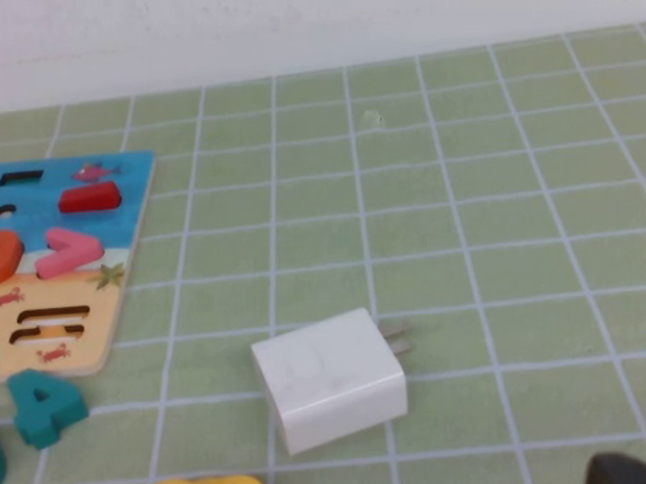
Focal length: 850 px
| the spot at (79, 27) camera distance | 580 mm |
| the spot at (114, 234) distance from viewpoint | 487 mm |
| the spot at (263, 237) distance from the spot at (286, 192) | 42 mm |
